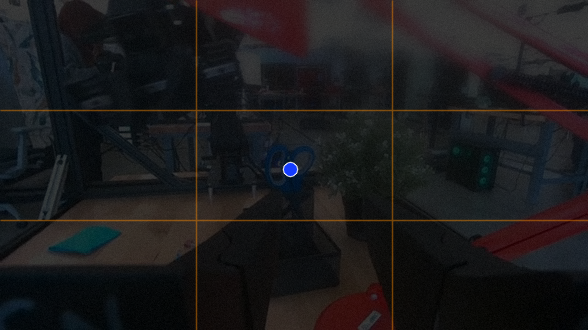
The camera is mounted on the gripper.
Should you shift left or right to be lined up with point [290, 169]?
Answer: Left.
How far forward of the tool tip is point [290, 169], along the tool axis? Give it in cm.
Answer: 31.9 cm.
